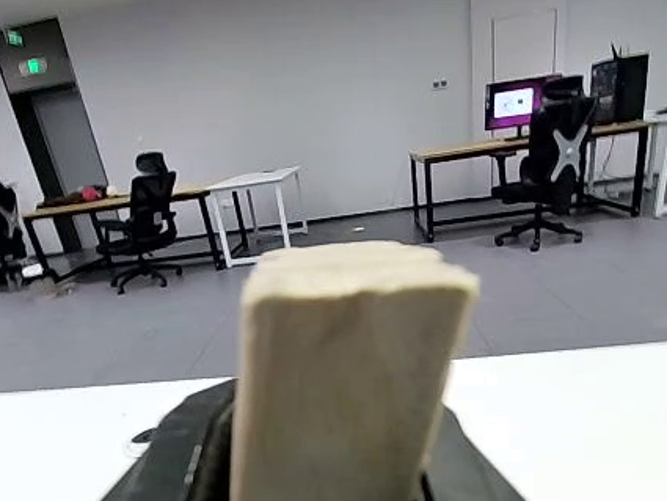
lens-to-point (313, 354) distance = 2.1 inches.
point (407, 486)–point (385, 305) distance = 1.0 inches.
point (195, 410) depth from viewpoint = 2.7 inches.
